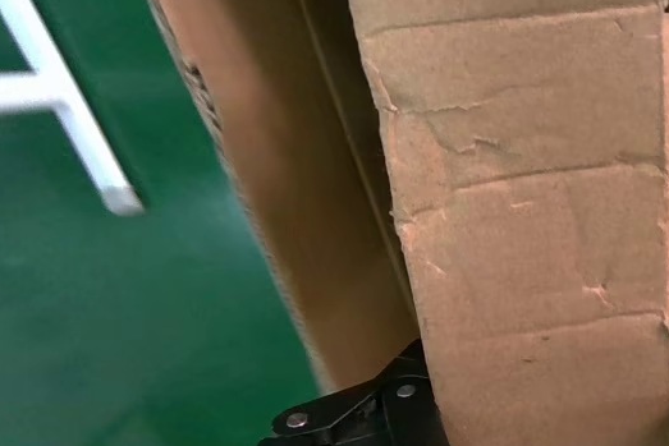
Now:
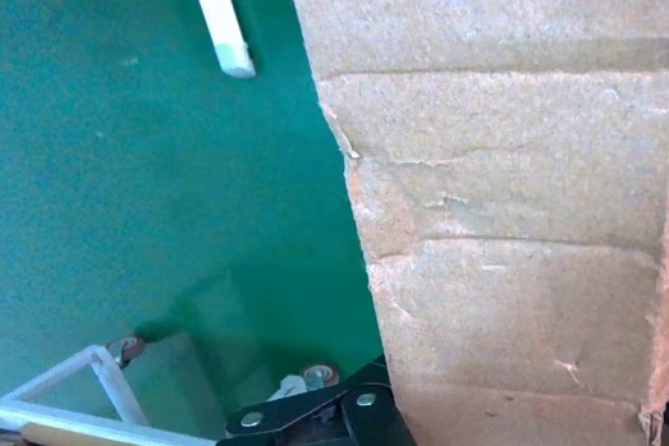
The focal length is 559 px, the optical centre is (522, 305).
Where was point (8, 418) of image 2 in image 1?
out of view
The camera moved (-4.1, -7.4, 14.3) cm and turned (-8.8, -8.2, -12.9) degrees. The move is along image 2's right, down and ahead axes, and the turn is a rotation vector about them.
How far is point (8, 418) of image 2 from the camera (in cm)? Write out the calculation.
In image 1: out of view, so can't triangulate
Estimated depth ≈ 141.0 cm
